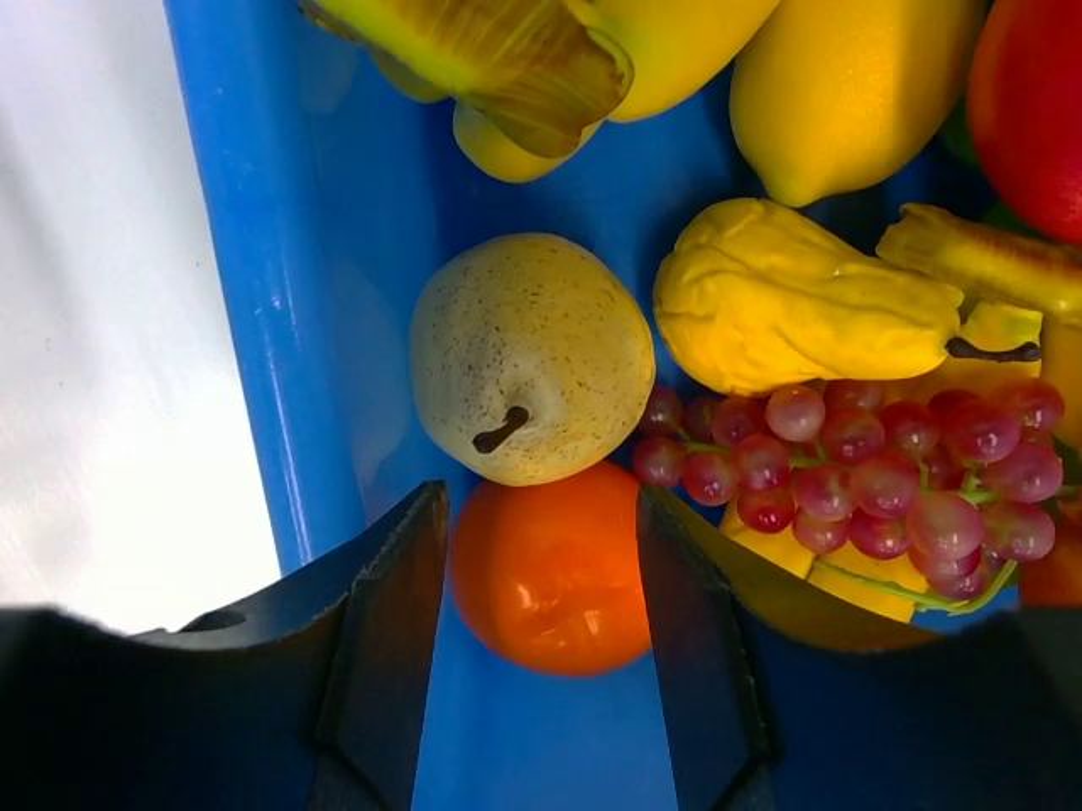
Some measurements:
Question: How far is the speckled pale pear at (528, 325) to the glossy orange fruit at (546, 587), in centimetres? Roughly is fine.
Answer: 9 cm

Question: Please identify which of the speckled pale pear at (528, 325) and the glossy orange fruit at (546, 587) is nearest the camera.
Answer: The speckled pale pear

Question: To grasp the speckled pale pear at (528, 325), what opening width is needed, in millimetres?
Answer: 68 mm

